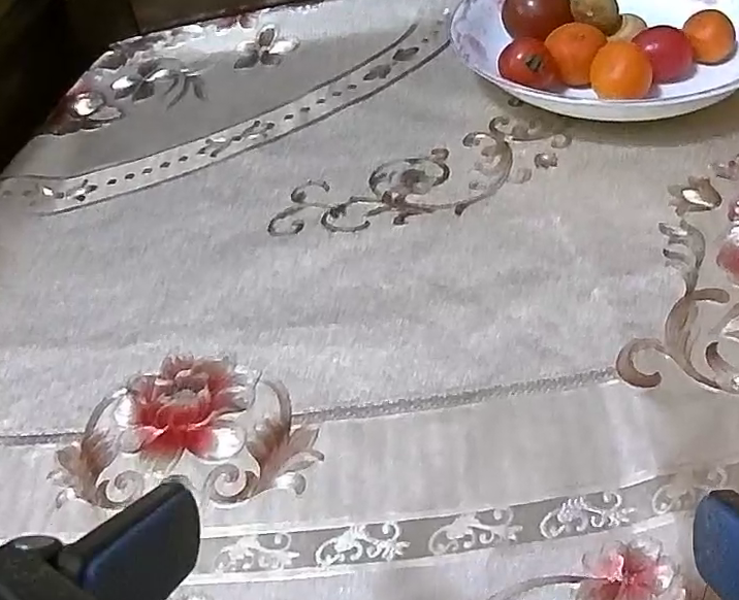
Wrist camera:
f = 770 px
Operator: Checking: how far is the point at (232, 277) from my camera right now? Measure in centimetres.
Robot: Depth: 32.9 centimetres.
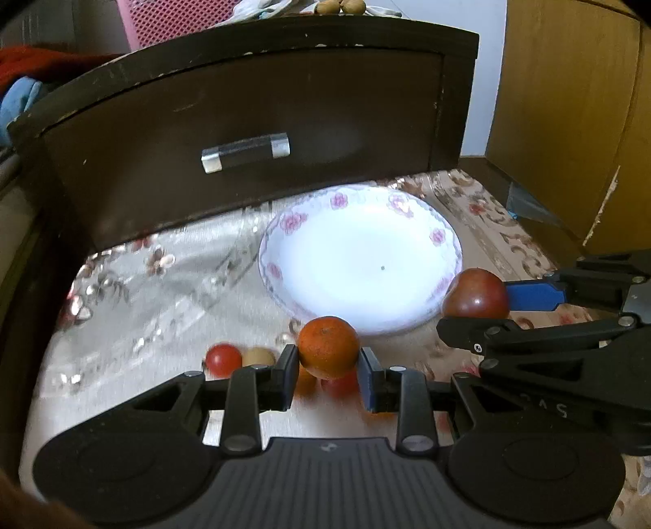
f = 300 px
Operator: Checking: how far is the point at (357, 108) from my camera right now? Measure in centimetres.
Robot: Depth: 28.1 centimetres.
